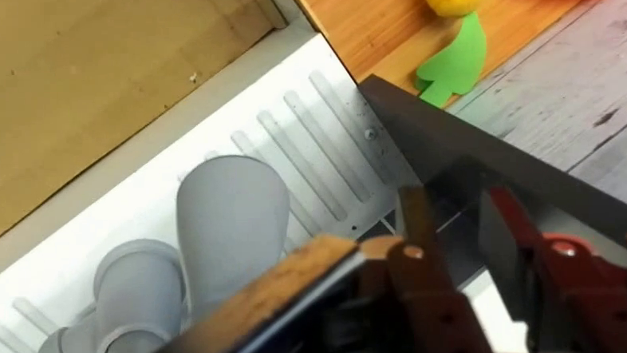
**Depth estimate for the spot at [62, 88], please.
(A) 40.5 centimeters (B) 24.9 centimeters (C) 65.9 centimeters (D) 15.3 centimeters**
(A)

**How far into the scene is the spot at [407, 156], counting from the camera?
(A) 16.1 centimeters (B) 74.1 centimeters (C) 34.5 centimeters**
(C)

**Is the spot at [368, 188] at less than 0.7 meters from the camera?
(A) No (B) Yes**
(B)

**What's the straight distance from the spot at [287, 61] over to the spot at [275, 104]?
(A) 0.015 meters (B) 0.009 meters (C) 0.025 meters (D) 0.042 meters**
(C)

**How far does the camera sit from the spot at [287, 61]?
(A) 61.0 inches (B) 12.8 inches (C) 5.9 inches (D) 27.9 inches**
(B)

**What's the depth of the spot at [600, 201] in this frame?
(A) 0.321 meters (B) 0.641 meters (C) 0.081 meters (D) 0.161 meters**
(D)

